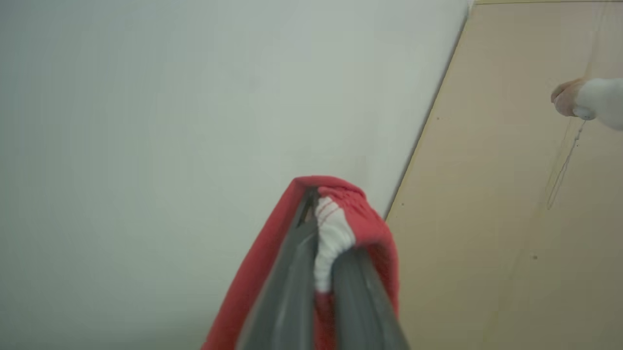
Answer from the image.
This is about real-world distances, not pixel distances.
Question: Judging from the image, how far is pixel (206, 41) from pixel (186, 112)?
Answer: 3.9 inches

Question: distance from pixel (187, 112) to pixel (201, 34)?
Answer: 4.2 inches

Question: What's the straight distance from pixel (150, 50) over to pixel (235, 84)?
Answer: 4.5 inches

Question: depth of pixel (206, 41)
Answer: 12.3 inches

